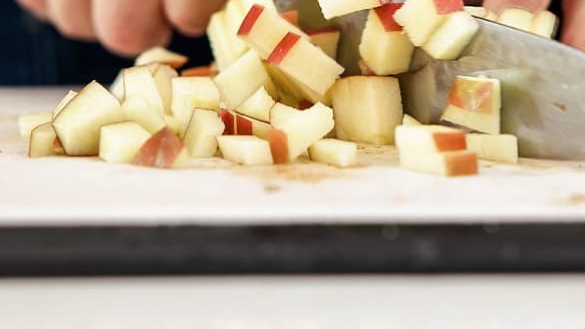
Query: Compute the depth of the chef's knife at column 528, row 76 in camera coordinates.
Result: 40.9 centimeters
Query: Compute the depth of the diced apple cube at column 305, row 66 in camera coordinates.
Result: 41.6 centimeters
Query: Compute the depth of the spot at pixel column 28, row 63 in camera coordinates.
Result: 62.7 centimeters
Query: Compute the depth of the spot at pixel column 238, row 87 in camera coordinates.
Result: 42.4 centimeters
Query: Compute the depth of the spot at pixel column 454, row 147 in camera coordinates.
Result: 38.0 centimeters
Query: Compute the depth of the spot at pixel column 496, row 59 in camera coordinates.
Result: 41.1 centimeters
